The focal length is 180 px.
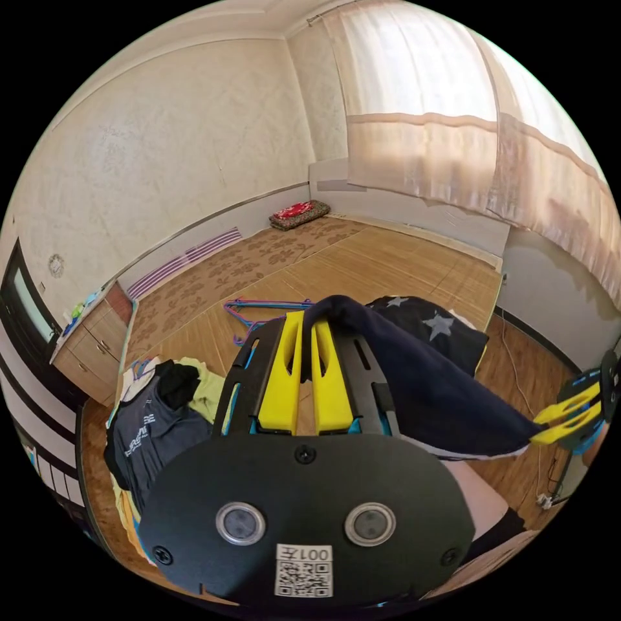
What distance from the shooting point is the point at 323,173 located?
1.530 metres

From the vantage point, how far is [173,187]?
1.015m

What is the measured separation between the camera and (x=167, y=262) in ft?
4.233

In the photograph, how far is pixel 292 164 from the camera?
1526mm

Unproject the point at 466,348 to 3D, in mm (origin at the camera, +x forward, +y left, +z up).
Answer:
(304, -327, -72)

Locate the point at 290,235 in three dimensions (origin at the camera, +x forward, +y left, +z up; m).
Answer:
(1.420, 0.195, 0.651)

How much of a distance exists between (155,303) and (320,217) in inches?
65.28

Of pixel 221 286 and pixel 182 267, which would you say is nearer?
pixel 221 286

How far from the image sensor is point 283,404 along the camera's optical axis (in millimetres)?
67

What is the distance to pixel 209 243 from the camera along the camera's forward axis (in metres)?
1.457

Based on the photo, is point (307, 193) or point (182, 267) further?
point (307, 193)

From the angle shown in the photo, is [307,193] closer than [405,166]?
No

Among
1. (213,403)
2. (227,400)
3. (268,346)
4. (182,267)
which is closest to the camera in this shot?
(227,400)

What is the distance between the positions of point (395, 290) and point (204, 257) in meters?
1.629

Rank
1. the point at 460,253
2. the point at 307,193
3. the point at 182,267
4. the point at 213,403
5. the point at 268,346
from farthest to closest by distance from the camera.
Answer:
the point at 307,193
the point at 182,267
the point at 460,253
the point at 213,403
the point at 268,346

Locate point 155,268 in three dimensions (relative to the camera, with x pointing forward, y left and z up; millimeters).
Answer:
(1243, 1438, 419)

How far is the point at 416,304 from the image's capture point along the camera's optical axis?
43.5cm

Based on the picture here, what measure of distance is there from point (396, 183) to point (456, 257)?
708 millimetres

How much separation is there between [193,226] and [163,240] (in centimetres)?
30.5

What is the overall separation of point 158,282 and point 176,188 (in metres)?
0.844

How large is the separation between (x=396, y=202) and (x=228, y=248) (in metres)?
1.513

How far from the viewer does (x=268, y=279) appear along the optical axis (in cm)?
96.1

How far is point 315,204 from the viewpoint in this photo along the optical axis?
164.5 cm
